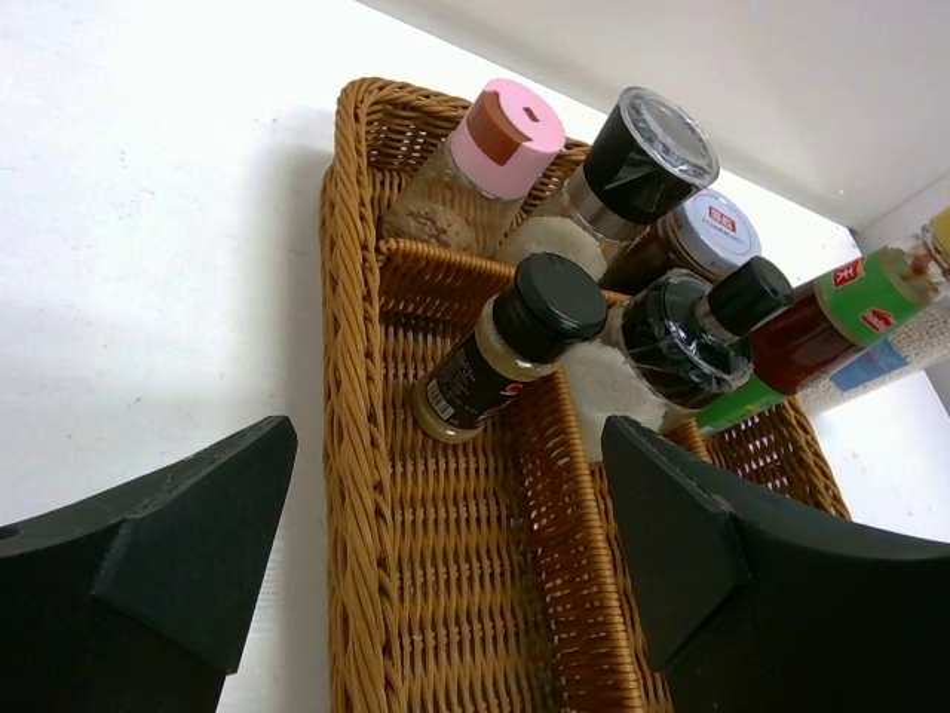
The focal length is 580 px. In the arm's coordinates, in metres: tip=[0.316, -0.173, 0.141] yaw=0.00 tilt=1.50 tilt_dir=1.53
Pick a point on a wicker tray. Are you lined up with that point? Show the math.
Wicker tray: at (349, 373)
Spot straight below the gripper: (357, 511)
Gap right in the image ≈ -0.009 m
Gap up in the image ≈ 0.053 m
Image right, in the arm's axes = (cos(yaw), sin(yaw)) = (cos(0.00), sin(0.00)) = (1.000, 0.000)
Image up, in the arm's axes = (-sin(yaw), cos(yaw)) = (0.000, 1.000)
Move = gap right · image right + gap up · image up = -0.009 · (1.000, 0.000) + 0.053 · (0.000, 1.000) = (-0.009, 0.053) m
Target = tip + move = (0.316, -0.173) + (-0.009, 0.053) = (0.307, -0.120) m
Distance to move = √((-0.009)² + 0.053²) = 0.054 m
Lined up (within 0.02 m)? 0.054 ≥ 0.02, so no
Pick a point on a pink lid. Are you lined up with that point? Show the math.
Pink lid: at (505, 137)
Spot straight below the gripper: (357, 511)
Gap right in the image ≈ 0.031 m
Gap up in the image ≈ 0.158 m
Image right, in the arm's axes = (cos(yaw), sin(yaw)) = (cos(0.00), sin(0.00)) = (1.000, 0.000)
Image up, in the arm's axes = (-sin(yaw), cos(yaw)) = (0.000, 1.000)
Move = gap right · image right + gap up · image up = 0.031 · (1.000, 0.000) + 0.158 · (0.000, 1.000) = (0.031, 0.158) m
Target = tip + move = (0.316, -0.173) + (0.031, 0.158) = (0.347, -0.015) m
Distance to move = √(0.031² + 0.158²) = 0.161 m
Lined up (within 0.02 m)? 0.161 ≥ 0.02, so no
